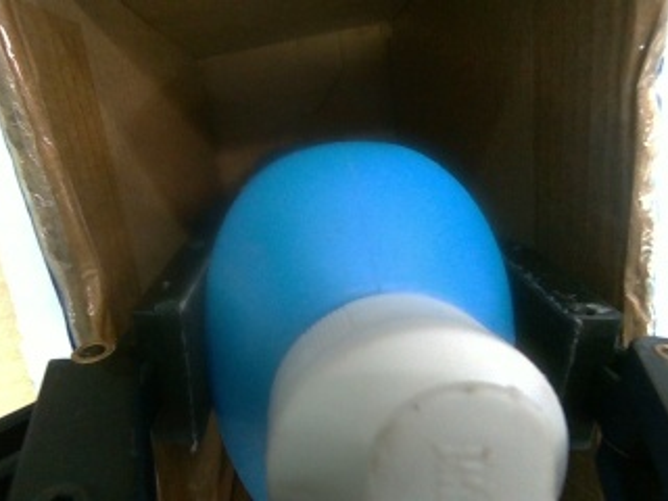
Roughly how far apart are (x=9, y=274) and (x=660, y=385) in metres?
0.283

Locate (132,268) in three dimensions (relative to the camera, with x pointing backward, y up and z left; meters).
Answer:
(-0.080, -0.003, 0.036)

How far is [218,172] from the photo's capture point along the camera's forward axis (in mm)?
219

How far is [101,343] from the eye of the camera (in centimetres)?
7.0

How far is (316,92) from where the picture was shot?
0.224 metres

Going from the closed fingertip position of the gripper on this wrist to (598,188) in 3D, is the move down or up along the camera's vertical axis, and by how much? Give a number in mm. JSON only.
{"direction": "up", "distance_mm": 19}

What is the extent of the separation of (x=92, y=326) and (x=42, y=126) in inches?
1.28

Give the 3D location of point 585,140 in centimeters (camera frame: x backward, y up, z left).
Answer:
(-8.8, 2.1, -4.8)

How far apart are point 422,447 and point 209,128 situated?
0.191 meters

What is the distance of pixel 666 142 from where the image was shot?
0.246m

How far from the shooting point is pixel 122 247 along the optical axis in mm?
76

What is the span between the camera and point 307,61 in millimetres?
220

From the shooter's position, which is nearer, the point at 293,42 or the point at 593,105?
the point at 593,105

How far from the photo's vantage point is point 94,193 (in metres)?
0.083

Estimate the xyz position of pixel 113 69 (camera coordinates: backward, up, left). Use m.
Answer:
(-0.101, 0.041, 0.051)

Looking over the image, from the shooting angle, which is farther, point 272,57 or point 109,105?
point 272,57

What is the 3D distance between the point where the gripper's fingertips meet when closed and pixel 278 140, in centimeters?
13.3

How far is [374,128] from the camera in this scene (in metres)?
0.229

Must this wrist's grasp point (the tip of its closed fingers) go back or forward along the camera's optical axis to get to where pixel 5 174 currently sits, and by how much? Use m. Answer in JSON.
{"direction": "forward", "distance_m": 0.111}

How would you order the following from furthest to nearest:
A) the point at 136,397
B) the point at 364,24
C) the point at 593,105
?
1. the point at 364,24
2. the point at 593,105
3. the point at 136,397

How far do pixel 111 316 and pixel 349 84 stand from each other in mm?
185

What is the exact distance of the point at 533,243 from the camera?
9.3 centimetres

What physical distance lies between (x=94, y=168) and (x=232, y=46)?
0.460 ft

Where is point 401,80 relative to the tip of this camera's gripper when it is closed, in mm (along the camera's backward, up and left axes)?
(-93, 84, -27)

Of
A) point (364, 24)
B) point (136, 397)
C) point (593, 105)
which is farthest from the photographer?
point (364, 24)

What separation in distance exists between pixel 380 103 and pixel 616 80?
15.7 cm
